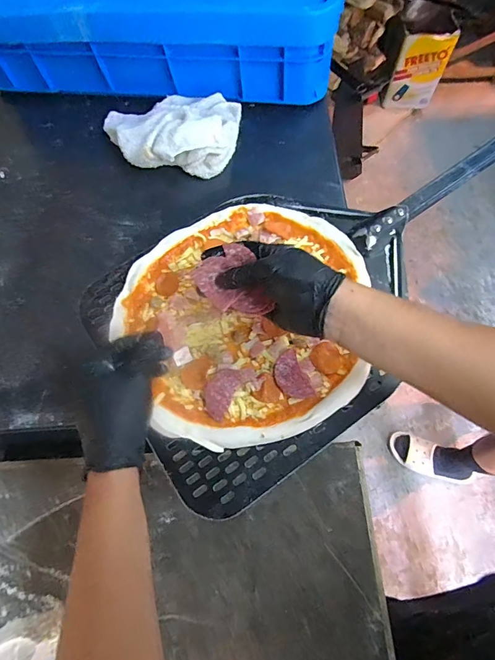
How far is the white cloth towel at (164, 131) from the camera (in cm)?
59.9
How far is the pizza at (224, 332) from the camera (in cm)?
48.7
